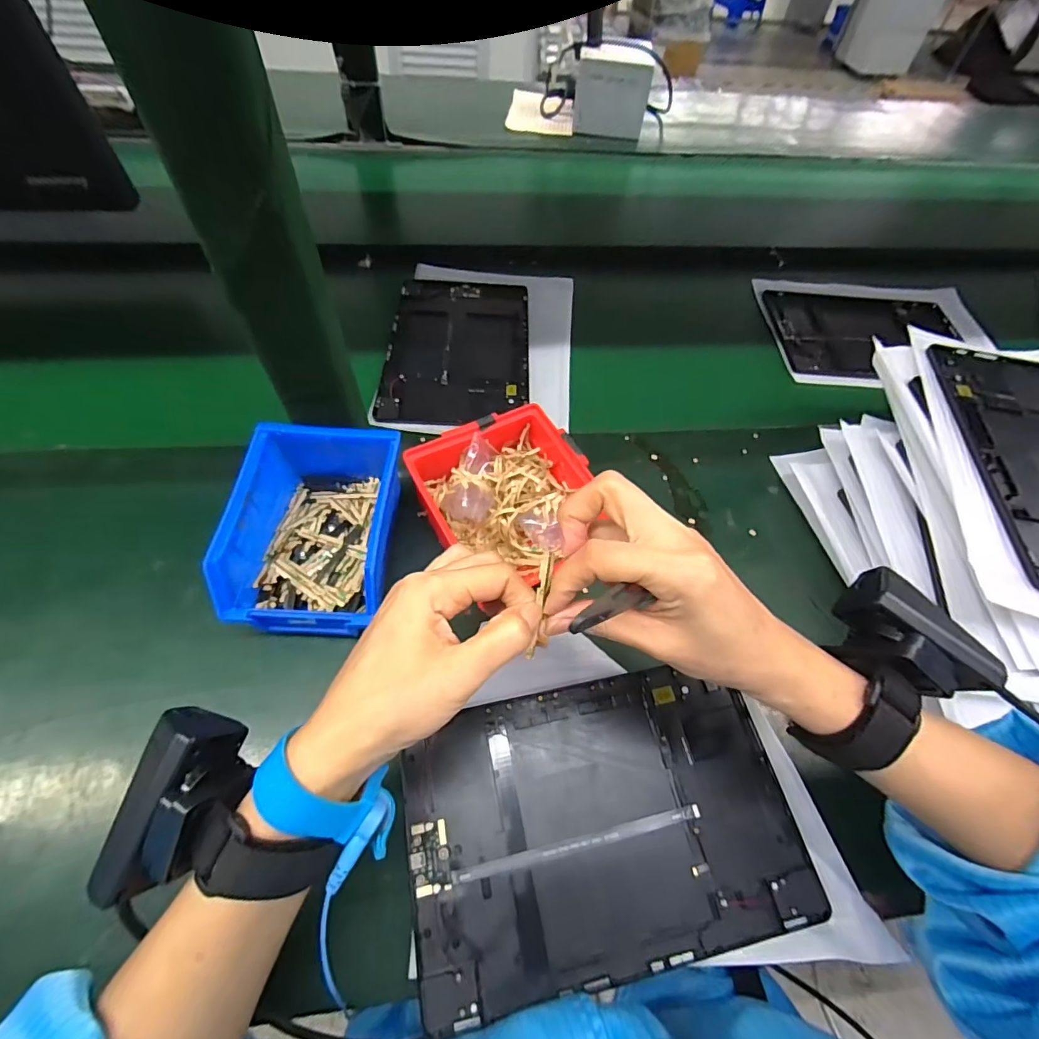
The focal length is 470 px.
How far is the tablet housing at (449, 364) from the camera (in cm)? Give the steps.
Opposite edges: (373, 399), (529, 399)
Physical size: about 17.5 cm
Size in the image = 529 - 373 = 156 px
Distance = focal length * physical size / size in the image = 470 * 17.5 / 156 = 52.7 cm
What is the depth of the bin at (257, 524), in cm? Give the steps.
Opposite edges: (300, 426), (300, 634)
Physical size: about 15.6 cm
Size in the image = 634 - 426 = 208 px
Distance = focal length * physical size / size in the image = 470 * 15.6 / 208 = 35.2 cm
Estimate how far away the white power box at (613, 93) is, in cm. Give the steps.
Opposite edges: (611, 45), (611, 139)
Physical size: about 16.6 cm
Size in the image = 139 - 45 = 94 px
Distance = focal length * physical size / size in the image = 470 * 16.6 / 94 = 83.0 cm
